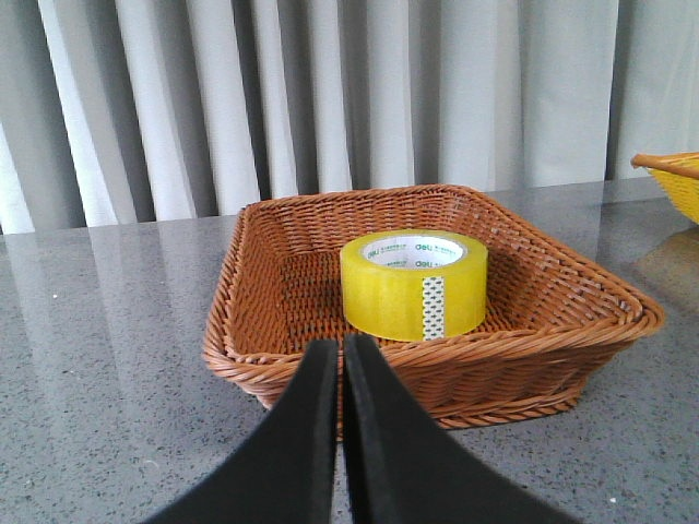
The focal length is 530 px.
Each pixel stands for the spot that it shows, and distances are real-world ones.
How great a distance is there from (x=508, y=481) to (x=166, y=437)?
0.283 metres

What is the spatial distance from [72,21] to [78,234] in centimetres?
26.3

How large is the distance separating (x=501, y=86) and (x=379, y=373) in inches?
28.19

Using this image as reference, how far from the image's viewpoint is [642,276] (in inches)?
18.62

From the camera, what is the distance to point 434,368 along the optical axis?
0.842 feet

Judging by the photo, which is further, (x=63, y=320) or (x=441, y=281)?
(x=63, y=320)

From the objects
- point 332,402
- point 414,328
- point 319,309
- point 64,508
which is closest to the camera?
point 332,402

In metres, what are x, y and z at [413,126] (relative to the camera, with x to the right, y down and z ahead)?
(0.090, -0.159, 0.759)

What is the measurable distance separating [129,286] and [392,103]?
41.4cm

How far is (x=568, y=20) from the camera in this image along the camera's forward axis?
29.19 inches

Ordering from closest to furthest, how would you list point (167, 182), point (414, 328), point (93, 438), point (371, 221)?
point (93, 438), point (414, 328), point (371, 221), point (167, 182)

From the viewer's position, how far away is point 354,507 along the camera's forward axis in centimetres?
8.7

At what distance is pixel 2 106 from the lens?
0.682m

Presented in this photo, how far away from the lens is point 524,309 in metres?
0.383

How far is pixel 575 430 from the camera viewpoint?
0.291 meters

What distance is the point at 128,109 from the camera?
2.391 feet

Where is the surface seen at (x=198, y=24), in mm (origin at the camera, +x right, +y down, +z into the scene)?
(-193, -271, 683)

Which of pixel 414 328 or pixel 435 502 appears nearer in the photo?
pixel 435 502

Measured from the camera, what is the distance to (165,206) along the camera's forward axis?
0.739 meters

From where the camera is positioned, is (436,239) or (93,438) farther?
(436,239)

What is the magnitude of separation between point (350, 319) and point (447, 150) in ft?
1.446

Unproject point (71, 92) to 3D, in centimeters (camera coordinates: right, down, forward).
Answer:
(-34.8, -18.2, 67.5)

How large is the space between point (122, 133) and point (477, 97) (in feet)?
1.597
